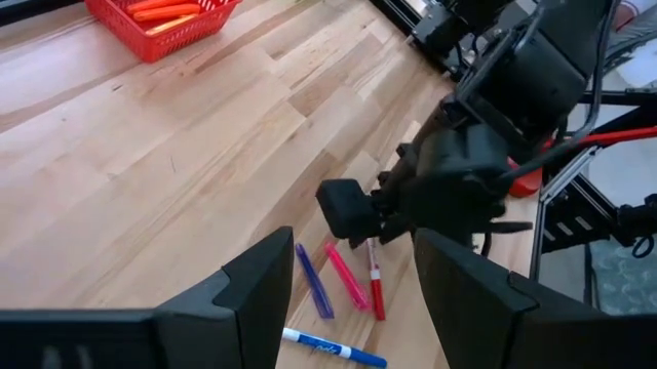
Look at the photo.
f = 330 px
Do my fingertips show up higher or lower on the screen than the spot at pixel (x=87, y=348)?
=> Higher
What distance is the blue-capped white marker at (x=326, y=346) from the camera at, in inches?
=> 13.3 inches
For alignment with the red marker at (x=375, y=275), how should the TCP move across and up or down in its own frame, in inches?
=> Right 1.7 inches; down 7.3 inches
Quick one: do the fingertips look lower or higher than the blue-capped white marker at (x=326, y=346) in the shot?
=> Higher
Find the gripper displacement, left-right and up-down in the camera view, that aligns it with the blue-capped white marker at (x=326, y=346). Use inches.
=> Left 0.6 inches; down 8.4 inches
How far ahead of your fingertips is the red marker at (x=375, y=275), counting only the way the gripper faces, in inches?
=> 9.8 inches
